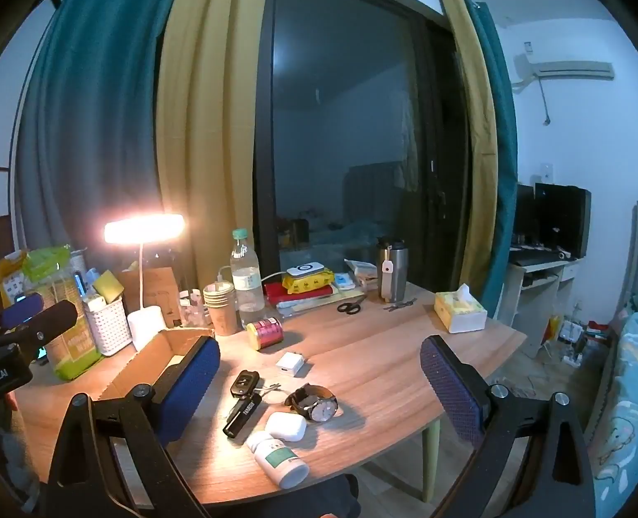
Estimate, in the real 3D scene, the distance from pixel (233, 345) to the key at (243, 383). Answer in meters.
Answer:
0.147
what depth is the key at (243, 383) at
Answer in meters.
Answer:
0.369
Pick the farther one: pixel (328, 237) or pixel (359, 435).
Answer:
pixel (328, 237)
Give the 3D distance separating pixel (306, 379) and pixel (127, 340). Answer in meters.
Answer:
0.442
Does the camera see pixel (408, 418) from a shorter distance than pixel (127, 340)?
Answer:
yes
